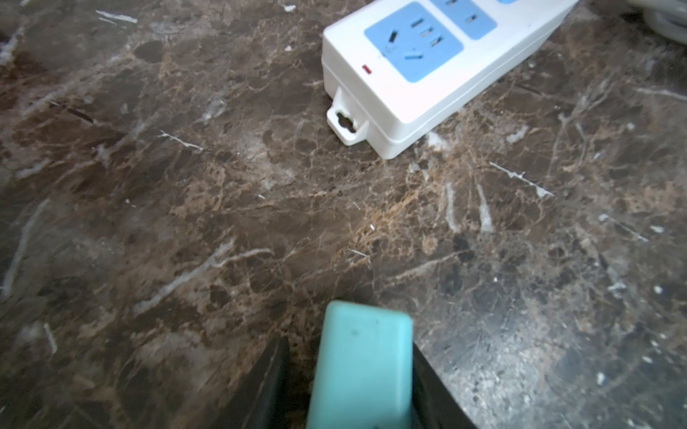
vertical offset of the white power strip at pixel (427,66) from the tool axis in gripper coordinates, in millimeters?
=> up by 94 mm
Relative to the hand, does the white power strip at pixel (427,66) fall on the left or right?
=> right
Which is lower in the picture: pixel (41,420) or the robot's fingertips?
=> pixel (41,420)
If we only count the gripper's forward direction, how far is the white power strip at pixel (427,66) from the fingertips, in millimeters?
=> about 57 mm
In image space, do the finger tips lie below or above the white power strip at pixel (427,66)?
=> below
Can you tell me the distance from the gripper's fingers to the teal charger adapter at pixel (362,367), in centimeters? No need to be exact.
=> about 3 cm
